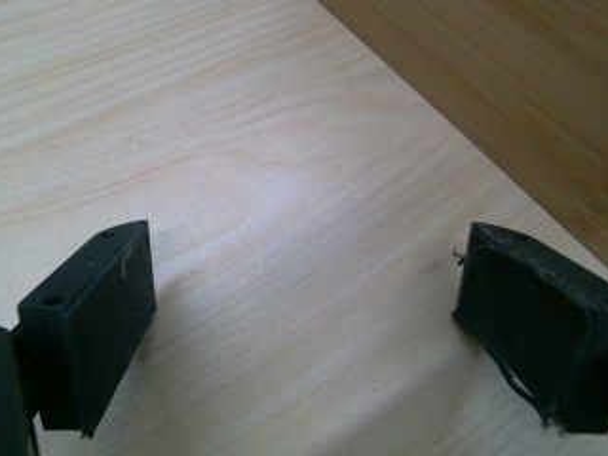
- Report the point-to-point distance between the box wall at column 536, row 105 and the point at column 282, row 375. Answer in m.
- 0.091 m
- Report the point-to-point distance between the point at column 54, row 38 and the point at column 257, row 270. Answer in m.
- 0.120 m
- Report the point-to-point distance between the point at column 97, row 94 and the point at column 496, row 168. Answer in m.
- 0.129 m
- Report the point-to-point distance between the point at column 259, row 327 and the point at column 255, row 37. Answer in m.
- 0.107 m
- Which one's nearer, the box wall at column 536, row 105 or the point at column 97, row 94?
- the box wall at column 536, row 105
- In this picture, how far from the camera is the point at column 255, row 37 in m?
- 0.150 m
